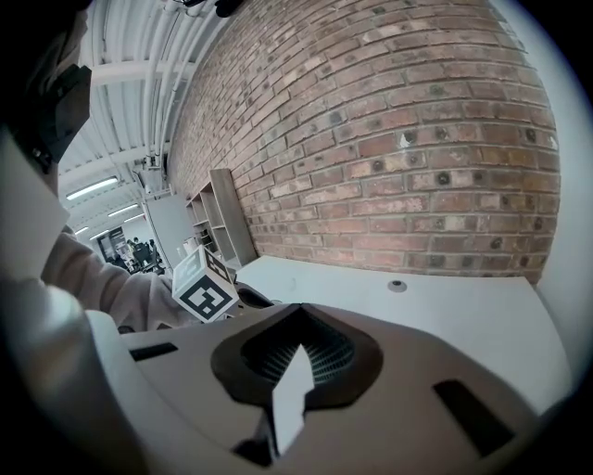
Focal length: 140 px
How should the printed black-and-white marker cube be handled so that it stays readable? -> Keep its faces clean and uncovered.
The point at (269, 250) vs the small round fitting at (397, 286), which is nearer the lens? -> The small round fitting at (397, 286).
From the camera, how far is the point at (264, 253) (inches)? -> 34.0 inches.
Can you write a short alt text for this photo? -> A fisheye view from a gripper shows a white surface beside a brick wall, with an office in the background.
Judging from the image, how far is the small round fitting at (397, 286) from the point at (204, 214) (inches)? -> 54.2 inches.
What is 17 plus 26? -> 43
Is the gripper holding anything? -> No object can clearly be seen in its grip.
